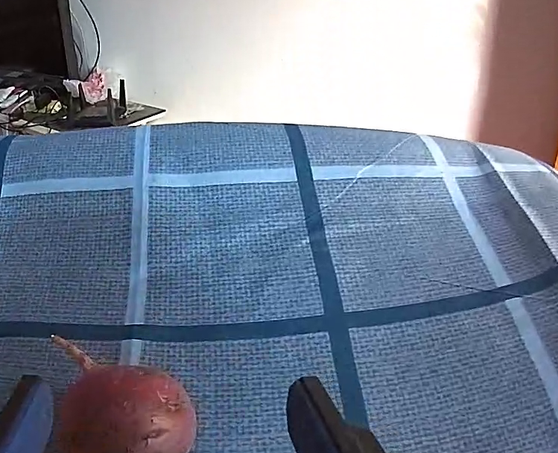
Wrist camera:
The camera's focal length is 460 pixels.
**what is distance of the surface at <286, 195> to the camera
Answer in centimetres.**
28.3 cm.

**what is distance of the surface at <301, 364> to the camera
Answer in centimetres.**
21.1 cm.

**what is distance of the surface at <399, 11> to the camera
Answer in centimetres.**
99.1 cm.

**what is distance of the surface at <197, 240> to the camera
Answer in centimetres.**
26.1 cm.

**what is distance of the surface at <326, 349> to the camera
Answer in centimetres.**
21.8 cm.

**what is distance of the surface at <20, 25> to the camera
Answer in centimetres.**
156.1 cm.

